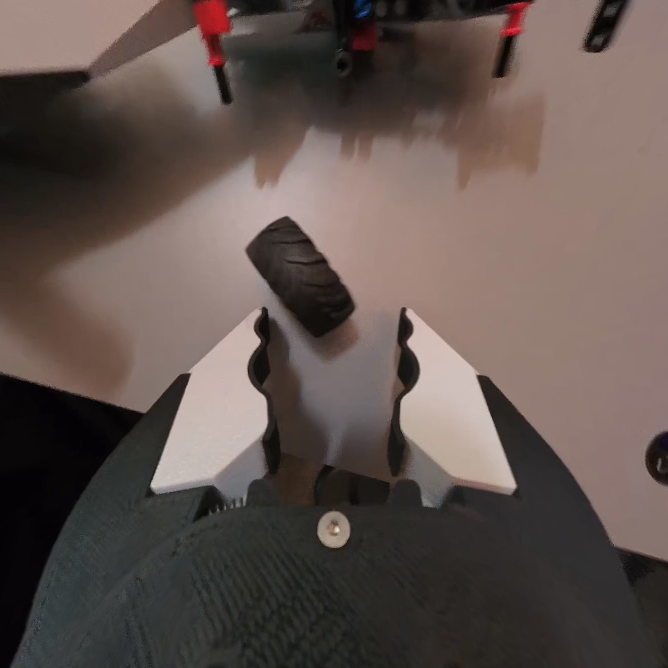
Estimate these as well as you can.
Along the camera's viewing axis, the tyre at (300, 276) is 0.119 m out.
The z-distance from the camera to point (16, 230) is 0.154 m.
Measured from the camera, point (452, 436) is 0.070 m away.
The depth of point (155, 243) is 0.158 m.
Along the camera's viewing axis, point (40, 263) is 0.155 m out.
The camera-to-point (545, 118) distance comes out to 0.167 m.
